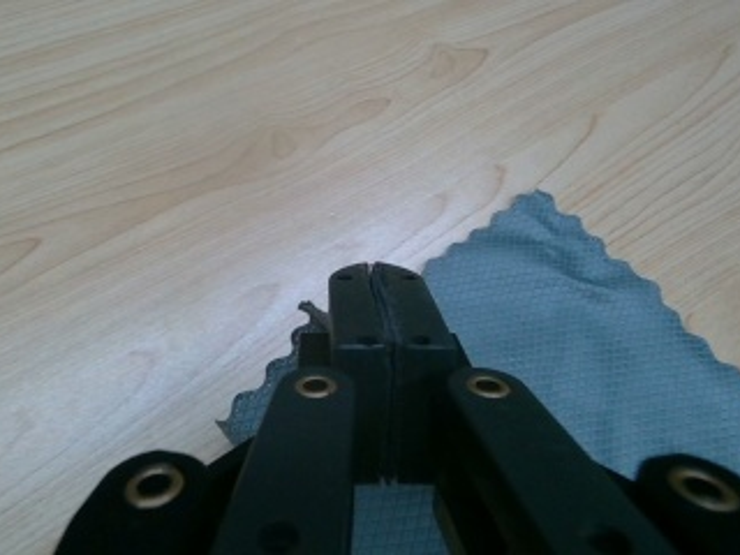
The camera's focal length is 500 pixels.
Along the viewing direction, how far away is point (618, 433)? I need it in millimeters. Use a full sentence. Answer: Point (618, 433) appears at a camera distance of 183 mm.
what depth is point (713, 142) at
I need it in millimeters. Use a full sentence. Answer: Point (713, 142) sits 262 mm from the camera.
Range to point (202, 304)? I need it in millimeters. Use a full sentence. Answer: By my estimate, point (202, 304) is 179 mm from the camera.
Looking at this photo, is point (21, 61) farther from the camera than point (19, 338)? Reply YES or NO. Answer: YES
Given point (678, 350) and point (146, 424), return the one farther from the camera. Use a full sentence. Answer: As for point (678, 350) and point (146, 424), the farther away is point (678, 350).
